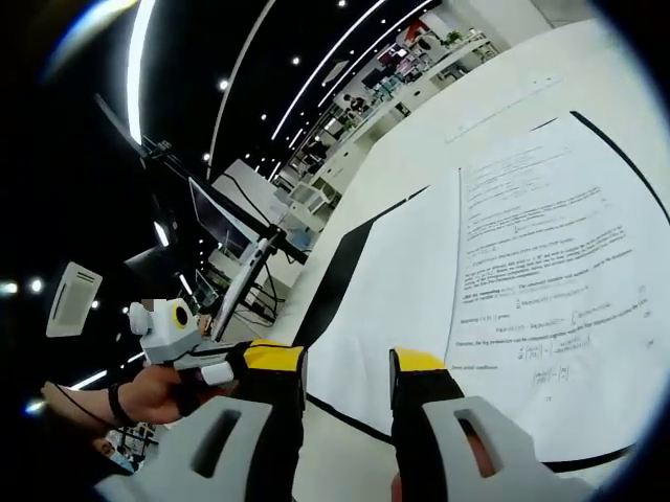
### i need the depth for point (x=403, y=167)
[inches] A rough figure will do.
That's 18 in.

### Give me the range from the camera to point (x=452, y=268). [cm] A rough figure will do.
Around 17 cm.

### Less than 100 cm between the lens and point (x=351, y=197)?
Yes.

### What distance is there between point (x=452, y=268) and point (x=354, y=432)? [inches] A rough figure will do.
About 7 in apart.

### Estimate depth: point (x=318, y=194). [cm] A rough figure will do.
Maybe 312 cm.

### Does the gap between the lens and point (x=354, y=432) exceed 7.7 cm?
Yes.

